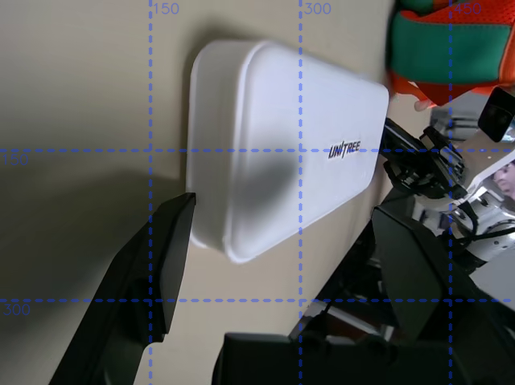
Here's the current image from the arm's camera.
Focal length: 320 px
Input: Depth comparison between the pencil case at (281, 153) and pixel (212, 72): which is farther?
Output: the pencil case at (281, 153)
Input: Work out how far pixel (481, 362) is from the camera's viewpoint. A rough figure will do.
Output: 7 cm
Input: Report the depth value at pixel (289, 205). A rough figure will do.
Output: 17 cm
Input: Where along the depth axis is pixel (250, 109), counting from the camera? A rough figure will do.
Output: 12 cm
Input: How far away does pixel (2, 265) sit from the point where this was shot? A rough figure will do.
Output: 10 cm
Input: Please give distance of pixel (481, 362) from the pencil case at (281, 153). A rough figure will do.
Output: 10 cm
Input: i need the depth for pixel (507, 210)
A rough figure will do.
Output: 37 cm
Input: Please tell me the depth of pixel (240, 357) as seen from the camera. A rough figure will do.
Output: 6 cm
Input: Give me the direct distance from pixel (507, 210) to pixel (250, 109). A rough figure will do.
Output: 40 cm
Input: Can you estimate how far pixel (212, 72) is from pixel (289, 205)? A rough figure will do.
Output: 8 cm
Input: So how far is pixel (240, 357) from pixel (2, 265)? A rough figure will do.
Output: 8 cm
